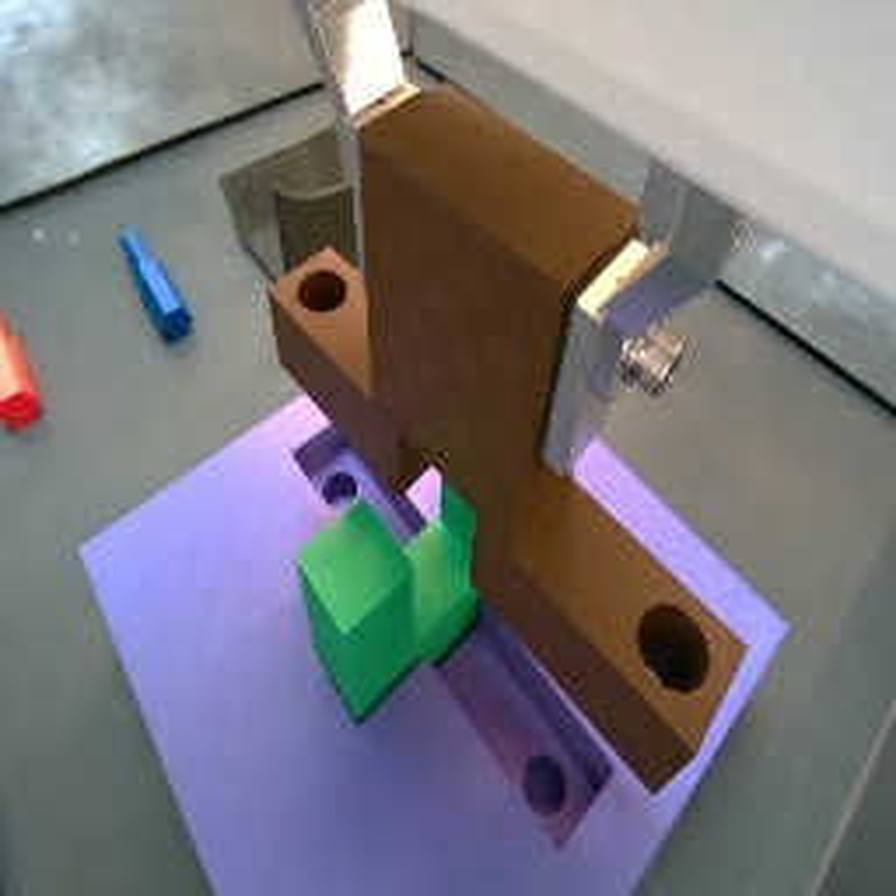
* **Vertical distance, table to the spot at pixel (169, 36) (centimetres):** 5.6
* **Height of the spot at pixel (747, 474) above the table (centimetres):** 0.0
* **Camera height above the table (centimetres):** 27.1
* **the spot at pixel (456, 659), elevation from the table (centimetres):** 3.3
